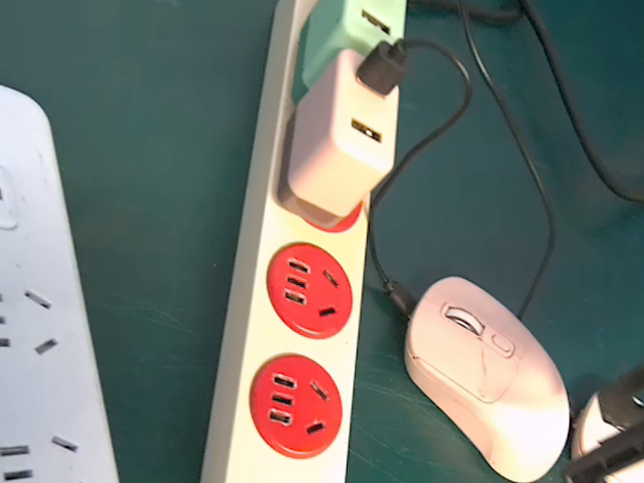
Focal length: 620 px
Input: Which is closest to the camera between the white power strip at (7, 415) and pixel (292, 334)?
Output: The white power strip at (7, 415)
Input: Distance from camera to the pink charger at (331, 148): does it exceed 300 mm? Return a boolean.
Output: False
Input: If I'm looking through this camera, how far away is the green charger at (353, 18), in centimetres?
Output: ~23.5 cm
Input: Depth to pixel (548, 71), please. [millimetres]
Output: ~427 mm
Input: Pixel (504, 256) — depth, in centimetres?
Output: ~34.3 cm
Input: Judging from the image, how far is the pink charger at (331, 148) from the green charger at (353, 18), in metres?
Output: ~0.047 m
